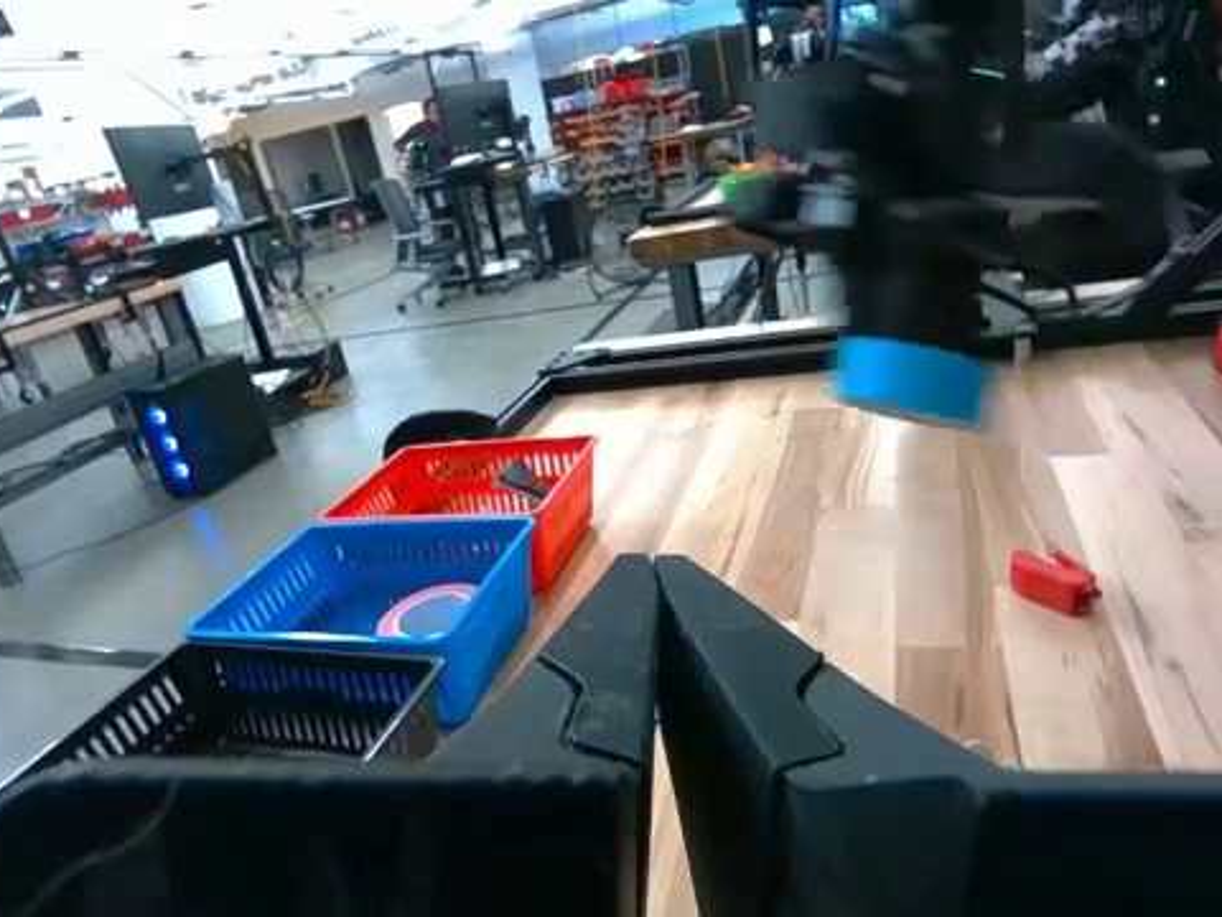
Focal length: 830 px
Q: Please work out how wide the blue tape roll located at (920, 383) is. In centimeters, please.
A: 3.0 cm
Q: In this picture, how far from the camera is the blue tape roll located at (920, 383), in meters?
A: 0.338 m
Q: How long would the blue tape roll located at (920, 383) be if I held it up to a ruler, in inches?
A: 2.3 in
